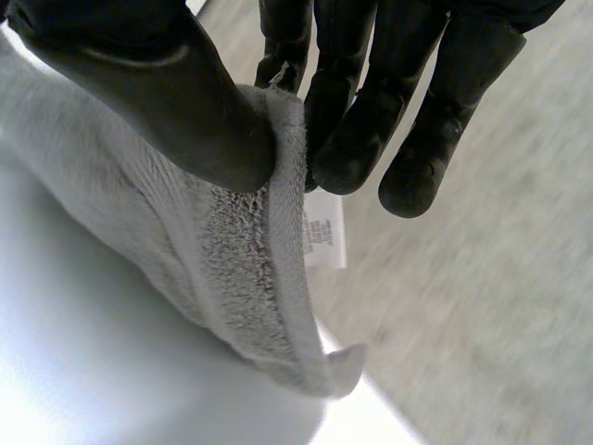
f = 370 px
From the surface at <452, 162>, how far is the surface at <429, 336> in centimetres? Reply in plain English.
Answer:
Looks like 27.7 centimeters.
Please tell me the depth of the surface at <435, 324> as seen from the camera. I need it in centimetres. Reply in plain English.
Answer:
Approximately 56.7 centimeters.
The surface at <569, 58> is how far from the camera in centimetres? Reply in plain English.
Answer:
Maybe 51.8 centimeters.
In the actual world, the surface at <569, 58> is how far from the surface at <507, 381> in centimetres? Reply in plain English.
Answer:
About 47.0 centimeters apart.
What's the camera depth reading for the surface at <452, 162> in centimetres? Reply in plain English.
Answer:
The surface at <452, 162> sits about 57.8 centimeters away.
What depth does the camera see the surface at <507, 381> at in centimetres? Reply in plain English.
Answer:
Around 51.6 centimeters.
Please determine how far apart the surface at <444, 349> and the surface at <531, 74> are. I need it in centimetres. Reply in plain English.
Answer:
Around 43.3 centimeters, point to point.
Give me the range from the camera to the surface at <429, 336>. I need it in centimetres. Reply in plain English.
Answer:
It's roughly 56.9 centimeters from the lens.
